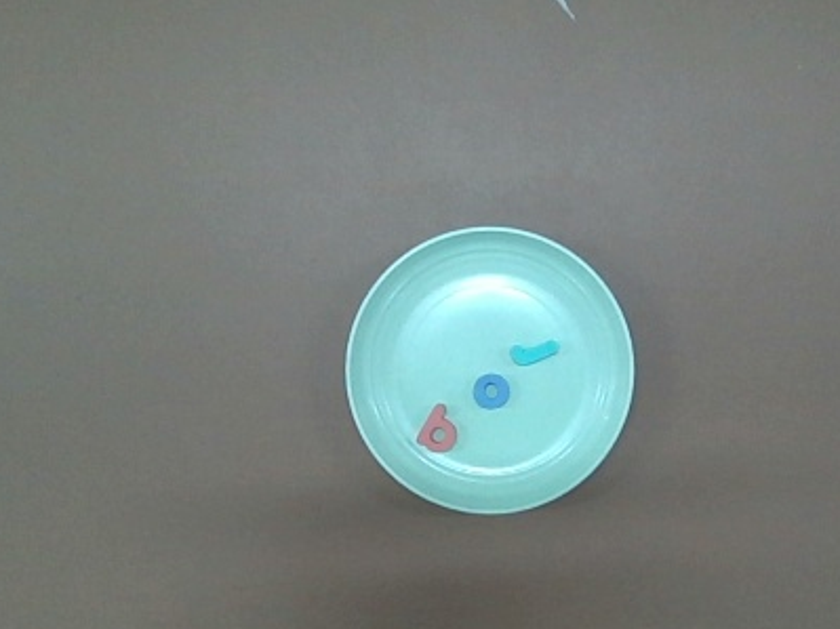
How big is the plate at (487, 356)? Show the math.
Physical span ≈ 19.6 cm
Edges: (346, 370), (632, 370)
Span in pixels = 632 - 346 = 286 px
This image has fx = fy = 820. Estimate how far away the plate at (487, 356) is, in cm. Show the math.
Depth = focal length · physical span / span in pixels = 820 · 19.6 / 286 = 56.2 cm
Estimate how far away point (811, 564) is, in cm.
60.9
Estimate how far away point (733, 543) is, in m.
0.61
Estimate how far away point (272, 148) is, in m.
0.56
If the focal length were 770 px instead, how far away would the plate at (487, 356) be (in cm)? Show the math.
Depth = focal length · physical span / span in pixels = 770 · 19.6 / 286 = 52.8 cm
